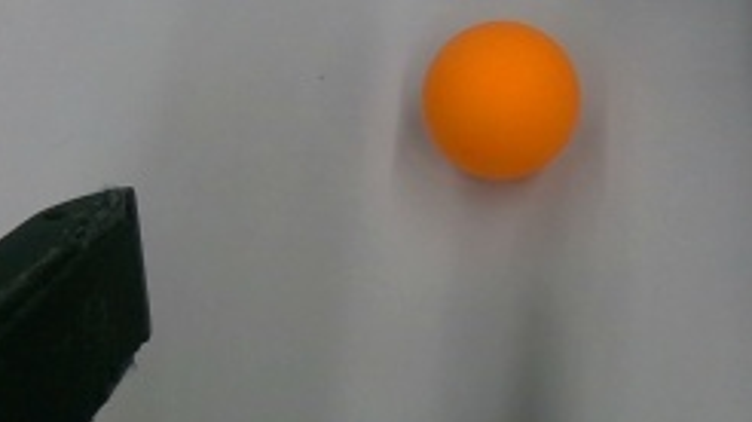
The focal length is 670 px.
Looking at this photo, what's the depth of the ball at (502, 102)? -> 157 millimetres
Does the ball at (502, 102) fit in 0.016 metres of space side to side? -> no
